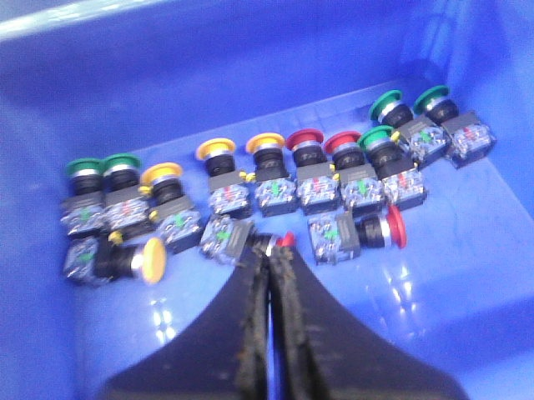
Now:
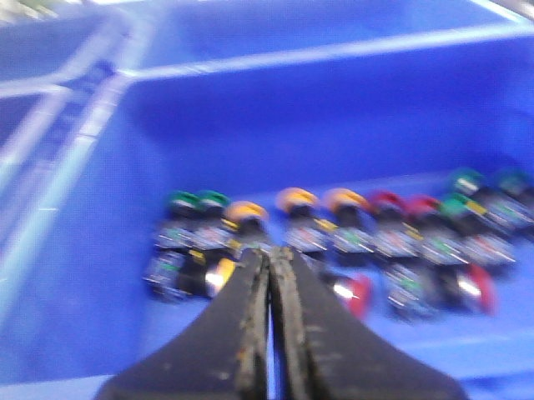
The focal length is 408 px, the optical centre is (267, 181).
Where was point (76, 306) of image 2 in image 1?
out of view
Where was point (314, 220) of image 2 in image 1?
[234, 172]
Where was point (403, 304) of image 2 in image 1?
[324, 253]
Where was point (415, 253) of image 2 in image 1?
[335, 196]
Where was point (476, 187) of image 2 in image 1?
[394, 108]
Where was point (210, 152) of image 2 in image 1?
[102, 108]
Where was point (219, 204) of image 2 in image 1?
[130, 166]
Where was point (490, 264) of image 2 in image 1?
[405, 199]
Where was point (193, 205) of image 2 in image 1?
[99, 171]
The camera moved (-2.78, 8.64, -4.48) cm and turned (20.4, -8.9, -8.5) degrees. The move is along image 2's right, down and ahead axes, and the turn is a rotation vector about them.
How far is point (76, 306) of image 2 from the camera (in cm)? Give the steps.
In image 1: out of view, so can't triangulate
Depth by eye ≈ 24.8 cm
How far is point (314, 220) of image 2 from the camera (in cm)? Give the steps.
In image 1: (234, 172)
Lens distortion: small
Without the rotation = (234, 172) rotated by (-20.4, 8.9, 8.5) degrees = (288, 322)
Shift in y = 322 - 220 = 102 px
Pixels from centre = 322 - 181 = 141 px
Depth = (focal length × move down - pixels from centre × move ahead) / shift = (408 × 8.64 - 141 × (-4.48)) / 102 = (3525.12 - (-631.68)) / 102 = 4156.8 / 102 = 40.8 cm
